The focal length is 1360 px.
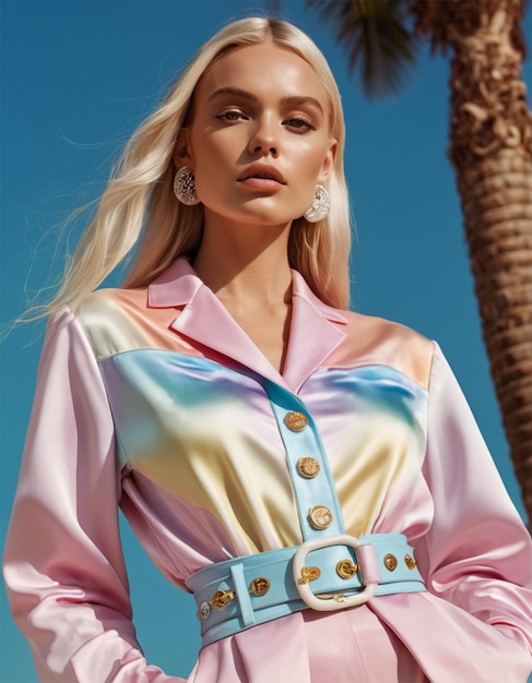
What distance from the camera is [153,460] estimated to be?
2.72m

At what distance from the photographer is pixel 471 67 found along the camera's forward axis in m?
8.49

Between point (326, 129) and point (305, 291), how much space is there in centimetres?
38

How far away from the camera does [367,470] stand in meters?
2.79

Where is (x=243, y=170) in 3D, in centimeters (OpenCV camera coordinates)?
(-5, -37, 297)

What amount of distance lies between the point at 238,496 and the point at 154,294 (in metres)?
0.60

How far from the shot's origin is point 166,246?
326cm

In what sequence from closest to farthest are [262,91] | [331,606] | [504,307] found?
[331,606] < [262,91] < [504,307]

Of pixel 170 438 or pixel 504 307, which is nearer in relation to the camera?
pixel 170 438

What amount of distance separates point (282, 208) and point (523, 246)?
5.09 meters

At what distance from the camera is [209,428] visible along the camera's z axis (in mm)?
2705

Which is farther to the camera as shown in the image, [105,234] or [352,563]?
[105,234]

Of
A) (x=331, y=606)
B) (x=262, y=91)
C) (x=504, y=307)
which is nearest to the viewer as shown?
(x=331, y=606)

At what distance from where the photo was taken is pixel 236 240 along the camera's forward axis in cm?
315

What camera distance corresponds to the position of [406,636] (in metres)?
2.59

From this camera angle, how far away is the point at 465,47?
8562 millimetres

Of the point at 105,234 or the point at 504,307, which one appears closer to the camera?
the point at 105,234

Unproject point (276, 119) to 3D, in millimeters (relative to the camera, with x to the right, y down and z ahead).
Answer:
(24, -497, 3039)

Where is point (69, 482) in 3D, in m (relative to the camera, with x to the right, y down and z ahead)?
(-0.40, 0.29, 2.77)

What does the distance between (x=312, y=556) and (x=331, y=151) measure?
1161 mm

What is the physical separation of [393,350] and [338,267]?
0.38m

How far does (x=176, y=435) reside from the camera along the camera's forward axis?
2.70 metres

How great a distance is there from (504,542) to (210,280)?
0.90 metres
